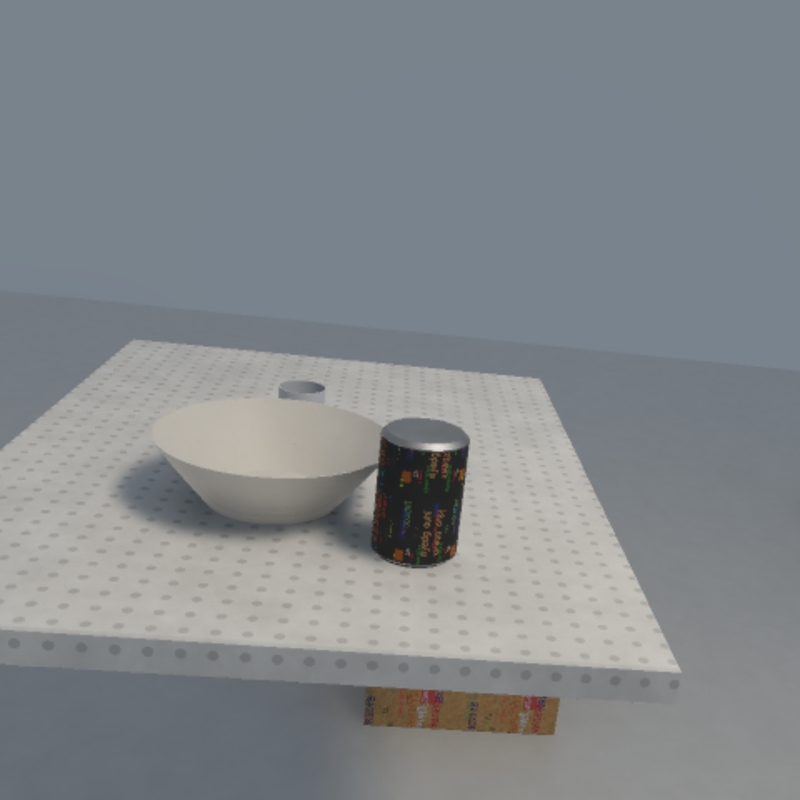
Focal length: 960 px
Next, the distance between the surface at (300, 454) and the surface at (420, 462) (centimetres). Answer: 24 centimeters.
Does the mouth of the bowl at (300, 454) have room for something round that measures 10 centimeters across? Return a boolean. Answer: True
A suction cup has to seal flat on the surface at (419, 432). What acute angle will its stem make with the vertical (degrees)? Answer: 0°.
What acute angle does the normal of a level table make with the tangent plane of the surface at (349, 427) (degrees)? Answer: 35°.
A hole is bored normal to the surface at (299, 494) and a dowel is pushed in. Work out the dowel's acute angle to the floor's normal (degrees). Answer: 53°.
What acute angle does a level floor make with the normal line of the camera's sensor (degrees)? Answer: 17°.
